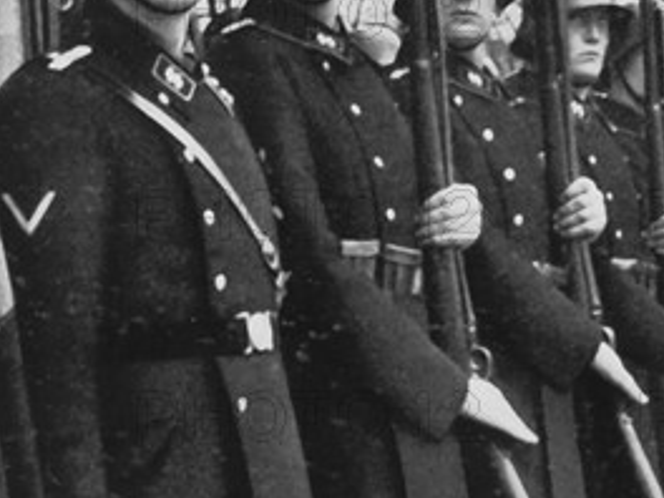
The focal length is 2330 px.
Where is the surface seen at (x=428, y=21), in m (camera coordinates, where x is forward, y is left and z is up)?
(4.93, -0.20, 0.48)

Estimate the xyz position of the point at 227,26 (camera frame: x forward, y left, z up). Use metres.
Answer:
(4.64, 0.21, 0.44)

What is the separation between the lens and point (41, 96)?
150 inches

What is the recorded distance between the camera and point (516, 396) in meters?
5.21

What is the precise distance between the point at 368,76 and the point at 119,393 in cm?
111

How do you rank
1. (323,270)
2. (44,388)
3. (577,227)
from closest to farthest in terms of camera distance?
1. (44,388)
2. (323,270)
3. (577,227)

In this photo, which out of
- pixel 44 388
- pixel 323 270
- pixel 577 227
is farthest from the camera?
pixel 577 227

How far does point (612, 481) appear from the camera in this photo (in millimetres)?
5365

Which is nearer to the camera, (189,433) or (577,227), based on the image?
(189,433)

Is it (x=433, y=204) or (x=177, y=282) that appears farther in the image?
(x=433, y=204)

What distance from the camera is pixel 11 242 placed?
12.1ft

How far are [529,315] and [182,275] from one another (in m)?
1.44

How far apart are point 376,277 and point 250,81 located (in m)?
0.48

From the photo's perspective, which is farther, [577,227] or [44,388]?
[577,227]

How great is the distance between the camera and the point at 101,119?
12.5ft

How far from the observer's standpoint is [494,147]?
544cm

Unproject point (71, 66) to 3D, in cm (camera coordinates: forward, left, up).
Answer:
(385, 43, 30)

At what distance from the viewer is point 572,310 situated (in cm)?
518

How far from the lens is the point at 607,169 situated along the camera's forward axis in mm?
6240

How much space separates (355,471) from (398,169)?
613mm

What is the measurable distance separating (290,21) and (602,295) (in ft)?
5.43

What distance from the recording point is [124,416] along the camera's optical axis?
387 cm

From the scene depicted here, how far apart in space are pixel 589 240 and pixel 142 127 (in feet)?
6.59
